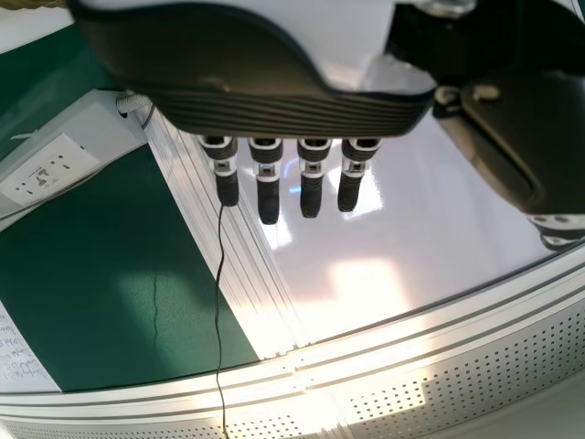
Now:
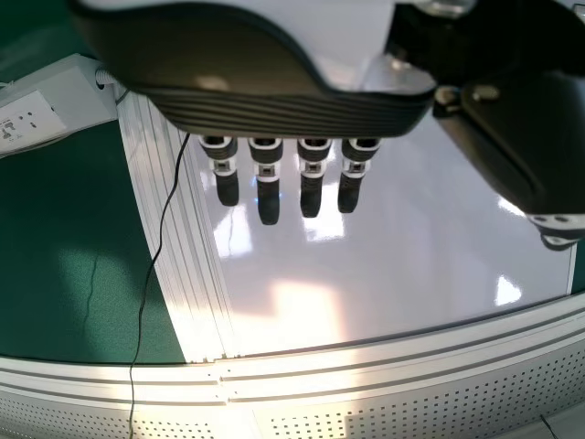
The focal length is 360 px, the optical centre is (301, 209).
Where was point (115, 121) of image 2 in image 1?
[145, 145]
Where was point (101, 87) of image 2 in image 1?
[125, 115]
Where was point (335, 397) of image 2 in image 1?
[408, 366]
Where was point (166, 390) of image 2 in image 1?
[245, 391]
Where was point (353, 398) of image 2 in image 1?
[426, 364]
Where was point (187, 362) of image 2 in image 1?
[261, 359]
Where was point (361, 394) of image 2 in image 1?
[433, 359]
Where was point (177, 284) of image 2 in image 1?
[237, 286]
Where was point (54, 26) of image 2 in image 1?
[64, 70]
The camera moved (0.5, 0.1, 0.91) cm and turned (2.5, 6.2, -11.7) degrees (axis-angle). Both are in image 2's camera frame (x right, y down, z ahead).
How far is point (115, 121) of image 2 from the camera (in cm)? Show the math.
Match in image 1: (145, 145)
Lens distortion: too large to triangulate
Depth by eye ≈ 39.7 cm
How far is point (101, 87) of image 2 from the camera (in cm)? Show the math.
Match in image 1: (125, 115)
Lens distortion: too large to triangulate
Depth by eye ≈ 36.9 cm
